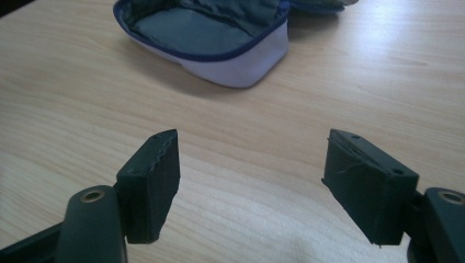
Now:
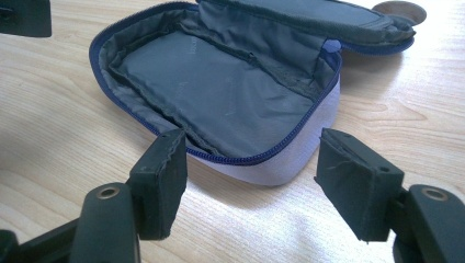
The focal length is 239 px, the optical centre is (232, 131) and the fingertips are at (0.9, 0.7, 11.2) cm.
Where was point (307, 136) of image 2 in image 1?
[263, 52]
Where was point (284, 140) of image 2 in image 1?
[244, 46]
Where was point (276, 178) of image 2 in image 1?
[243, 78]
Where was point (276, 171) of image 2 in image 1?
[242, 71]
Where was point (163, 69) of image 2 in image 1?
[167, 28]
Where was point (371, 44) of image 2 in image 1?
[309, 2]
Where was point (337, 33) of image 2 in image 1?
out of view
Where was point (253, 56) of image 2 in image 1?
[233, 19]
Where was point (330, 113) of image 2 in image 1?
[281, 44]
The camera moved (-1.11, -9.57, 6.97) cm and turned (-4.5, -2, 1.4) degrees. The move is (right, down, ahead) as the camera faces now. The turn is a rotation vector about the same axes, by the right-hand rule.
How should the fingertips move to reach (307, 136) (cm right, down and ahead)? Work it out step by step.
In image 1: (263, 52)
Lens distortion: small
Without the rotation = (263, 52) rotated by (4.5, 2, -1.4) degrees = (270, 29)
Shift in y = 29 - 136 = -107 px
Pixels from centre = 29 - 131 = -102 px
Depth = (focal length * move down - pixels from centre * move ahead) / shift = (239 * (-9.57) - (-102) * 6.97) / (-107) = (-2287.23 - (-710.94)) / (-107) = -1576.29 / (-107) = 14.7 cm
Right of the camera = (x - centre x) * depth / focal length = (307 - 232) * 14.7 / 239 = 4.6 cm
Down from the camera = (y - centre y) * depth / focal length = (136 - 131) * 14.7 / 239 = 0.3 cm
Offset = (right, down, depth) - fingertips = (4.6, 0.3, 14.7) - (0.9, 0.7, 11.2) = (3.7, -0.4, 3.5) cm
Would closing now pinch that exact spot? no
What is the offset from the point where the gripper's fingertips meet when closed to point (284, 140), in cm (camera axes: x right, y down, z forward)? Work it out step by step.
In image 1: (244, 46)
Lens distortion: small
Without the rotation = (244, 46) rotated by (4.5, 2, -1.4) degrees = (251, 24)
Shift in y = 24 - 140 = -116 px
Pixels from centre = 24 - 131 = -107 px
Depth = (focal length * move down - pixels from centre * move ahead) / shift = (239 * (-9.57) - (-107) * 6.97) / (-116) = (-2287.23 - (-745.79)) / (-116) = -1541.44 / (-116) = 13.3 cm
Right of the camera = (x - centre x) * depth / focal length = (284 - 232) * 13.3 / 239 = 2.9 cm
Down from the camera = (y - centre y) * depth / focal length = (140 - 131) * 13.3 / 239 = 0.5 cm
Offset = (right, down, depth) - fingertips = (2.9, 0.5, 13.3) - (0.9, 0.7, 11.2) = (2.0, -0.2, 2.1) cm
Would closing now pinch that exact spot? no
